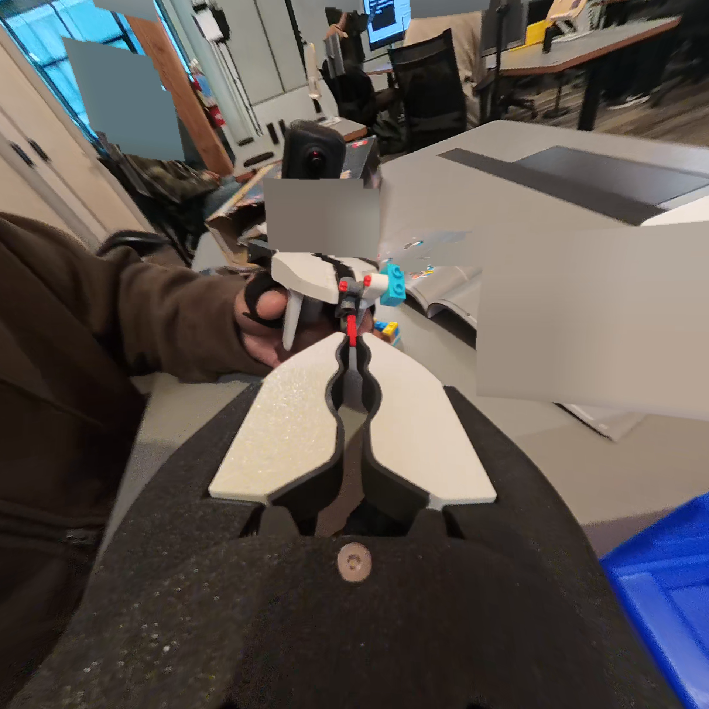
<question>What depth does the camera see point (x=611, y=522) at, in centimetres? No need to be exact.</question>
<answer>About 16 cm from the camera.</answer>
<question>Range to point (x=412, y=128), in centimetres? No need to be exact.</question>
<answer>Its depth is about 200 cm.</answer>
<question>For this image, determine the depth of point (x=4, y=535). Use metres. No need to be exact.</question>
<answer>0.18 m or so.</answer>
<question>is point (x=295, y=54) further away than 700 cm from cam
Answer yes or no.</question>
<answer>no</answer>
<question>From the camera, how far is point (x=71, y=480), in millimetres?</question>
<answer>About 231 mm from the camera.</answer>
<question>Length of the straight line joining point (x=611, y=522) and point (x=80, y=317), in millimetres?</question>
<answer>461 mm or so.</answer>
